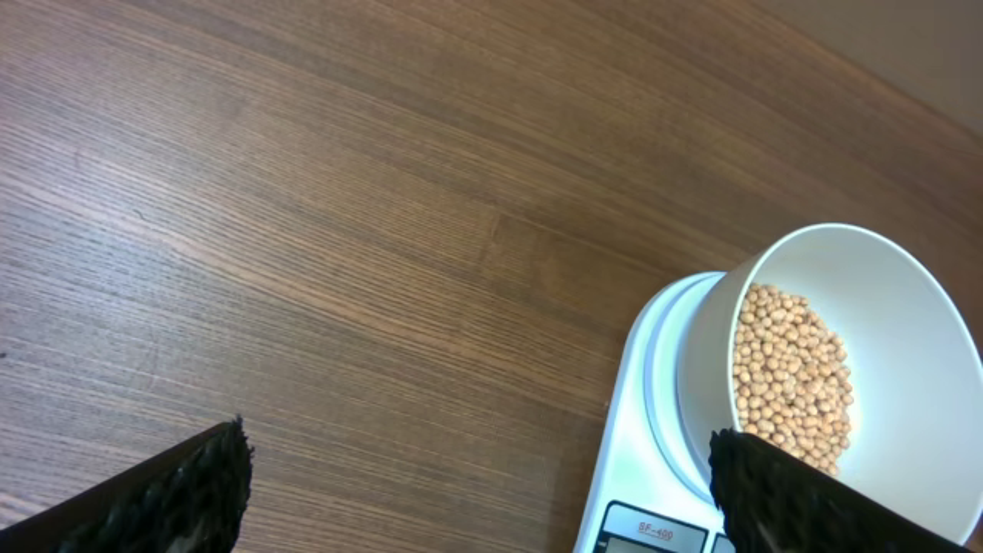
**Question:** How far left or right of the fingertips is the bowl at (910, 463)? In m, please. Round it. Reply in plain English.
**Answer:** The TCP must translate sideways to align with the bowl at (910, 463), by 0.23 m to the right.

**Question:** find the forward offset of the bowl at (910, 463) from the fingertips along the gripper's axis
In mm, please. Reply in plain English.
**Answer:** Looking down the gripper's axis, the fingertips are behind the bowl at (910, 463) by 131 mm.

